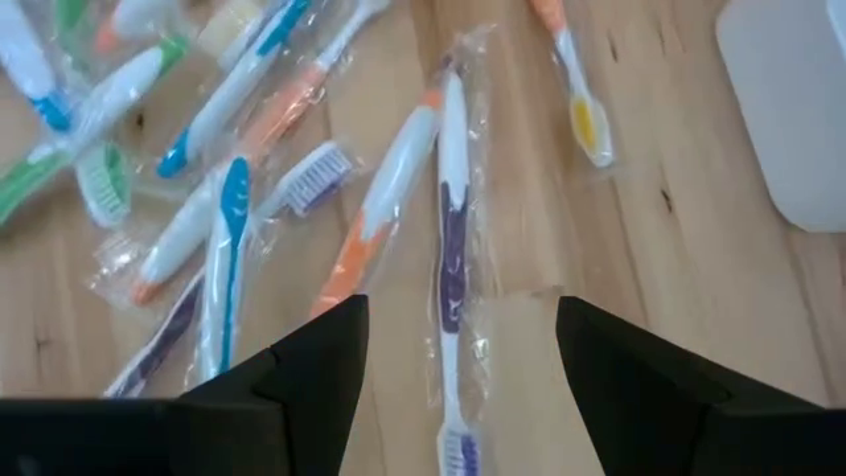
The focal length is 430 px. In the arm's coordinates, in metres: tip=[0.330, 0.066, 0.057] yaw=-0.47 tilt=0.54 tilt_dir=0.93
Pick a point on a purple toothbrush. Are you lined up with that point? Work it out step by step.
Purple toothbrush: at (451, 251)
Going straight down, the gripper lands at: (432, 313)
Error right in the picture ≈ 0.007 m
Error up in the picture ≈ 0.025 m
Picture right, in the arm's axes = (cos(yaw), sin(yaw)) = (cos(-0.47), sin(-0.47)) = (0.892, -0.453)
Picture up, in the arm's axes = (-sin(yaw), cos(yaw)) = (0.453, 0.892)
Move = error right * picture right + error up * picture up = 0.007 * (0.892, -0.453) + 0.025 * (0.453, 0.892) = (0.018, 0.019) m
Target = tip + move = (0.330, 0.066) + (0.018, 0.019) = (0.348, 0.085) m
Length of the move = sqrt(0.018^2 + 0.019^2) = 0.026 m
Lined up (within 0.02 m)? 0.026 >= 0.02, so no
